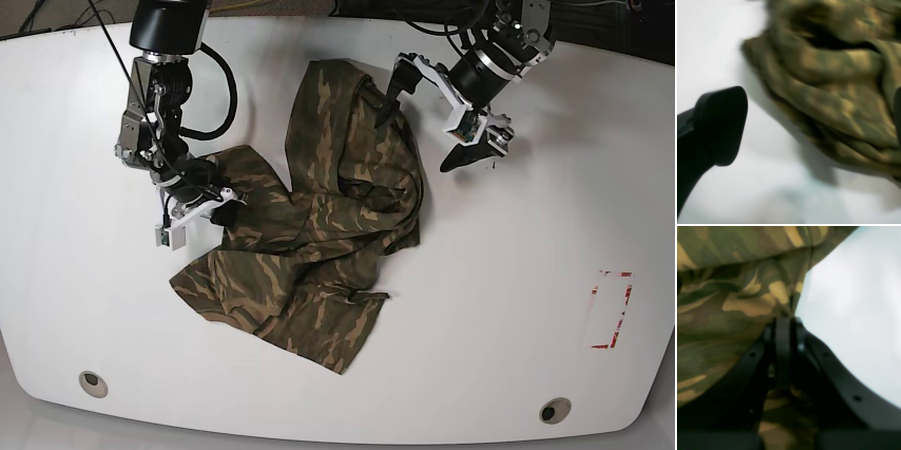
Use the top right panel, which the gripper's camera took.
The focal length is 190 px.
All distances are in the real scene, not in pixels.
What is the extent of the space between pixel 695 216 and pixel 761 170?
0.209 feet

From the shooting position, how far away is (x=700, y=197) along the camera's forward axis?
0.601ft

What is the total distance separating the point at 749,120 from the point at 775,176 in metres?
0.065

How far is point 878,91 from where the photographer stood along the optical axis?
0.627ft

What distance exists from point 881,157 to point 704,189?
0.162 m

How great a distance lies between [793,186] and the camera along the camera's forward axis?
0.178m

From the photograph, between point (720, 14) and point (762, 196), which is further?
point (720, 14)

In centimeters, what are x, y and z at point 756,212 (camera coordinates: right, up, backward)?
(-2.7, -8.9, -17.2)

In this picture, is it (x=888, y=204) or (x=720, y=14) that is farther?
(x=720, y=14)

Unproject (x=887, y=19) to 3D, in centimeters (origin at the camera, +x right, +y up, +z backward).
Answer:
(13.7, 13.0, -23.8)

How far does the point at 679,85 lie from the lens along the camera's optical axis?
0.773 feet

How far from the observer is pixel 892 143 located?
0.155 meters

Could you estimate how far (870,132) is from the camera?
158 millimetres

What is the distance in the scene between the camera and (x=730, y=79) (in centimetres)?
23.4

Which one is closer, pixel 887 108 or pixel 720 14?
pixel 887 108

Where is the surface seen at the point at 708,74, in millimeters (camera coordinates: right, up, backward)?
(-92, 43, -239)

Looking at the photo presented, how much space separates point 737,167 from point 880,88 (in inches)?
6.59

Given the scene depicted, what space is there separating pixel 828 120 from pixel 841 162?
0.045 metres

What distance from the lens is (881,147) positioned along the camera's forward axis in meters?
0.158

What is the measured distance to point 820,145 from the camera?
17.7 cm

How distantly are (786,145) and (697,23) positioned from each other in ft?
0.689
